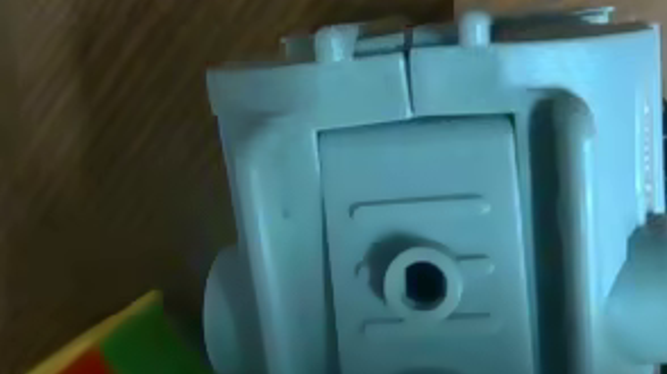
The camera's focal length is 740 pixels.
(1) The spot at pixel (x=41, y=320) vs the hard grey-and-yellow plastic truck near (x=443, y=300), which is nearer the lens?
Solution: hard grey-and-yellow plastic truck near (x=443, y=300)
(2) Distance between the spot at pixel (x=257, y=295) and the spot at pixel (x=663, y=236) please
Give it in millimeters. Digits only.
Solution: 41
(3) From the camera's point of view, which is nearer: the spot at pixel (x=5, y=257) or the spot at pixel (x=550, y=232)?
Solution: spot at pixel (x=550, y=232)
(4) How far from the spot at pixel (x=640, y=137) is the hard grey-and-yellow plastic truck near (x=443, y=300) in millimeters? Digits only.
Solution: 25
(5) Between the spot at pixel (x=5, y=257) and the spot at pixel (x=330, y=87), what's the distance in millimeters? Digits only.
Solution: 117
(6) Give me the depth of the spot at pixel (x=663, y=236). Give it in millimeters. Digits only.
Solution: 71
